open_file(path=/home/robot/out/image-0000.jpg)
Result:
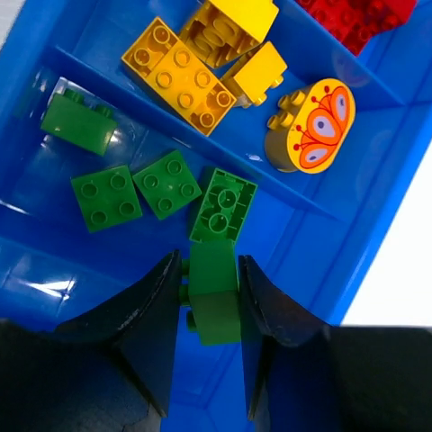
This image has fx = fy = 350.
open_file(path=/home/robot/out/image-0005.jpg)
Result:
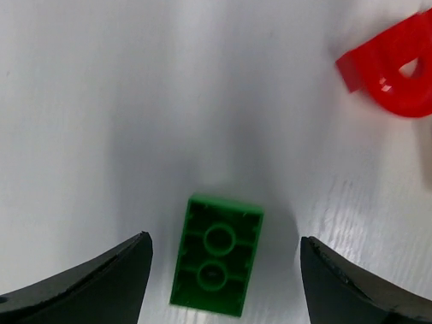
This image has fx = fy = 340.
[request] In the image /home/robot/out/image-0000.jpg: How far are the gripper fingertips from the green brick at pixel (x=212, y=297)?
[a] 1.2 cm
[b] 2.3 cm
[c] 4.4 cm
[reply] [b]
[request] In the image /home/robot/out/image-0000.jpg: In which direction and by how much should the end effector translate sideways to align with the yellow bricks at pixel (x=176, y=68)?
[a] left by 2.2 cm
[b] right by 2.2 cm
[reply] [a]
